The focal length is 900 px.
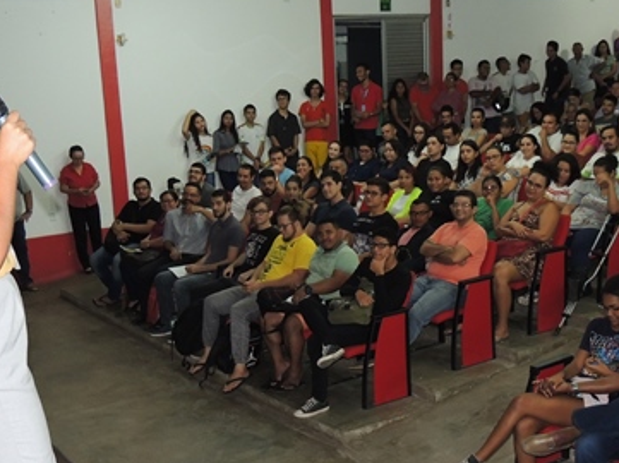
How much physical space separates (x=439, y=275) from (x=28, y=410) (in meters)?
4.46

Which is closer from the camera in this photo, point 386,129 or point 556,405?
point 556,405

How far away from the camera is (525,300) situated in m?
6.96

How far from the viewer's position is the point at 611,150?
24.7 ft

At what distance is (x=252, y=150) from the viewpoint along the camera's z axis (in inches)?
429

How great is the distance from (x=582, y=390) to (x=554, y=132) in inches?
209

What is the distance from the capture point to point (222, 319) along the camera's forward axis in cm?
640

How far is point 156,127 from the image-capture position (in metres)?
10.6

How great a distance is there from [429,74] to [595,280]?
21.3 ft

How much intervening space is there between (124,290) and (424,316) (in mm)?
3552

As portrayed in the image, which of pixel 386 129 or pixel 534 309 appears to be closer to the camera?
pixel 534 309

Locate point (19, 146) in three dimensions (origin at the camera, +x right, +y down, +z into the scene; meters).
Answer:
(-0.54, -0.16, 1.73)

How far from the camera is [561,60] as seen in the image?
12885mm

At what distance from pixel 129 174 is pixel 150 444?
535 cm

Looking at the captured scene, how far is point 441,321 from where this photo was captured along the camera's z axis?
5907 millimetres

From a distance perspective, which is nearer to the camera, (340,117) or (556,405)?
(556,405)

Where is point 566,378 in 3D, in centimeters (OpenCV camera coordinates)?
(122, 69, 422)

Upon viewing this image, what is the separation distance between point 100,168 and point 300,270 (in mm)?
4908

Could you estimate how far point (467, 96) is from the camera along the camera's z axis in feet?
40.5

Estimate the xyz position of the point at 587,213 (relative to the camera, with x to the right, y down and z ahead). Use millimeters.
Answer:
(2103, -135, 6803)

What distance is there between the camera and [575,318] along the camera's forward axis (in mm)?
6548

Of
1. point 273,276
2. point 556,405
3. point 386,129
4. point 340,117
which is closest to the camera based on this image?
point 556,405

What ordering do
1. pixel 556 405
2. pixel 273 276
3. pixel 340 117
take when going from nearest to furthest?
pixel 556 405 → pixel 273 276 → pixel 340 117
